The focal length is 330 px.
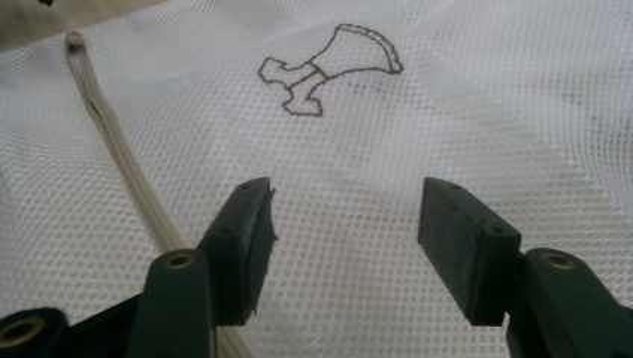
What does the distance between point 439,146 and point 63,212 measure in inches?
8.37

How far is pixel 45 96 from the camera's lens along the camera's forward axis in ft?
0.722

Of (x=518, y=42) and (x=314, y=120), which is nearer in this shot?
(x=314, y=120)

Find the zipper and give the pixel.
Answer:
(112, 149)

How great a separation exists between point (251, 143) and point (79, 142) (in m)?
0.107

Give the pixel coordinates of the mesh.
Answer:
(344, 194)

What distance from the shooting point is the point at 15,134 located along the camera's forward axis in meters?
0.199

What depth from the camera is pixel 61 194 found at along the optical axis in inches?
6.88

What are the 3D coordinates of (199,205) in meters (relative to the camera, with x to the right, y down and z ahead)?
(-0.061, 0.014, 0.170)

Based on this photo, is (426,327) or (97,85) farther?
(97,85)

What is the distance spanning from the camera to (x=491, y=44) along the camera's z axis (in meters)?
0.244

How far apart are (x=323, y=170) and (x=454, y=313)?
0.316 feet

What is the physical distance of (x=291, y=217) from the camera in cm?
16.9

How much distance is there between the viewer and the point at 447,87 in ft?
0.725

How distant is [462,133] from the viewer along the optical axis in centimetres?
20.1

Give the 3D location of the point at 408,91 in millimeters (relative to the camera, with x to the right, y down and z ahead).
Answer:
(63, -59, 220)

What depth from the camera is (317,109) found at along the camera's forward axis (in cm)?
20.6

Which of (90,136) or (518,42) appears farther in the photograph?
(518,42)

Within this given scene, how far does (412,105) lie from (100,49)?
0.235m
